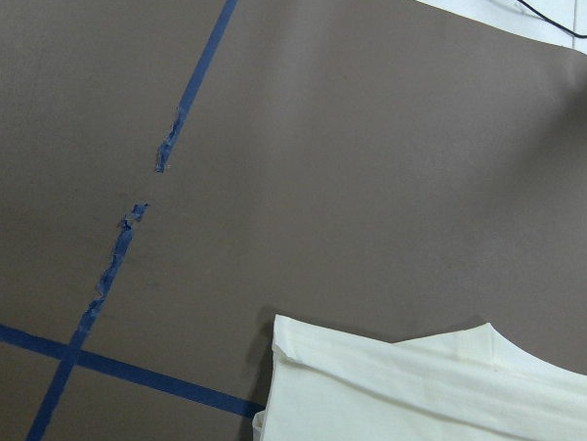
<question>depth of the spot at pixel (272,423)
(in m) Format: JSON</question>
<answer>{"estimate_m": 0.304}</answer>
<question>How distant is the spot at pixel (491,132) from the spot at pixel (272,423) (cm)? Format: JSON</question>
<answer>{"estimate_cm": 30.7}</answer>
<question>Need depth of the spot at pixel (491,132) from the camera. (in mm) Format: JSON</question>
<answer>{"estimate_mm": 409}</answer>
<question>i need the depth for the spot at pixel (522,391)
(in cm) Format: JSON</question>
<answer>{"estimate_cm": 33.2}</answer>
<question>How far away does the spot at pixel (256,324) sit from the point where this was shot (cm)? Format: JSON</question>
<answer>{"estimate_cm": 32.6}</answer>
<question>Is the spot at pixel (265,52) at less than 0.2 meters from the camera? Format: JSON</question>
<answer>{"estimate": false}</answer>
